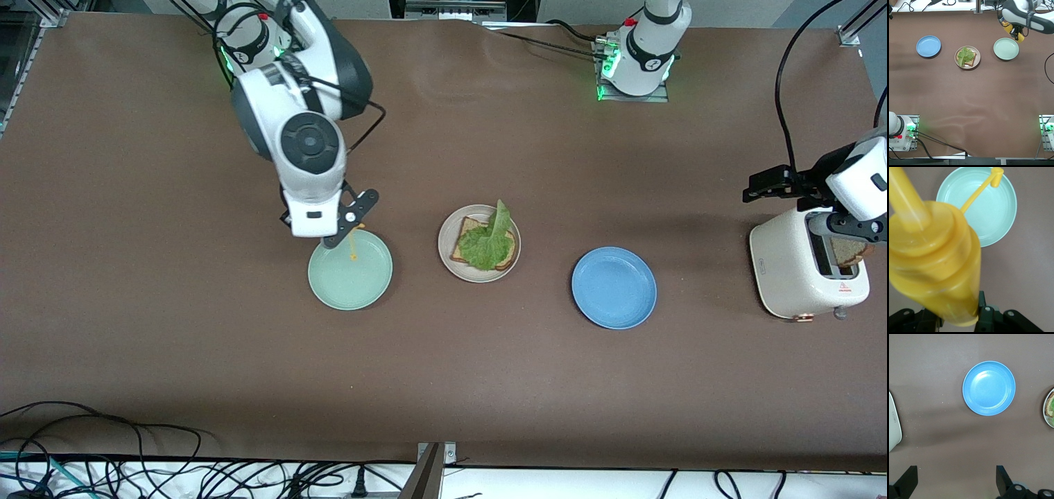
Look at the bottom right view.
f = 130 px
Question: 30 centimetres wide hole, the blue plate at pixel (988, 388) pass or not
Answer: yes

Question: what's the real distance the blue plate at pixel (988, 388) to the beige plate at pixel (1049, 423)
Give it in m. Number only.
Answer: 0.295

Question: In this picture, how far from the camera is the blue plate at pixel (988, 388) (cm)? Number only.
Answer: 50.2

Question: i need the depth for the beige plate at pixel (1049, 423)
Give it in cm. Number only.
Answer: 54.7

